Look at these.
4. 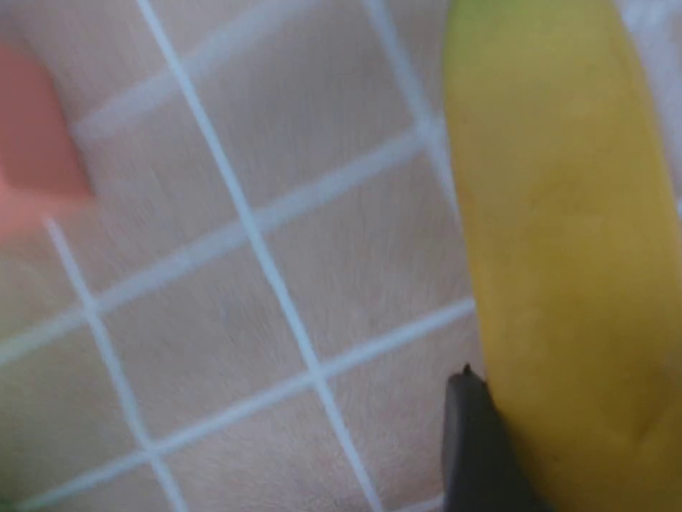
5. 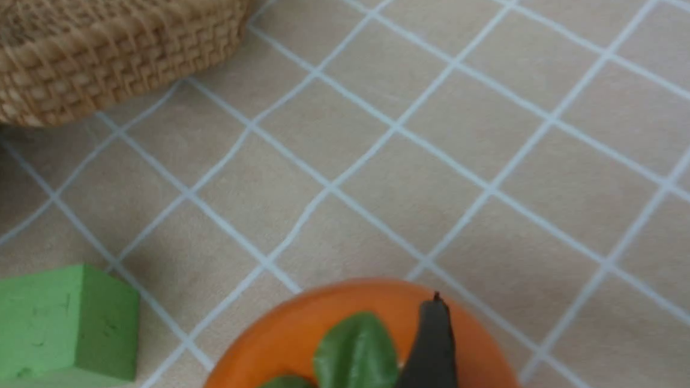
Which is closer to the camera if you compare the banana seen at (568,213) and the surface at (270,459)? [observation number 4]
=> the banana seen at (568,213)
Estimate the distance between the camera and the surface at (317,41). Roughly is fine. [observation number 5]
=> 27 centimeters
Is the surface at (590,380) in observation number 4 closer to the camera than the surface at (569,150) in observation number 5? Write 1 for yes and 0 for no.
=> 1
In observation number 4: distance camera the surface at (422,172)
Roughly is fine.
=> 17 centimeters
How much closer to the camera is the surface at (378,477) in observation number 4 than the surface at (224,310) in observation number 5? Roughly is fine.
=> 4 centimeters
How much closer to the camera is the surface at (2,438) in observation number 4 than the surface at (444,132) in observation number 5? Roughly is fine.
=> 4 centimeters
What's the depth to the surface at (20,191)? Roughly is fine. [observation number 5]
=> 26 centimeters
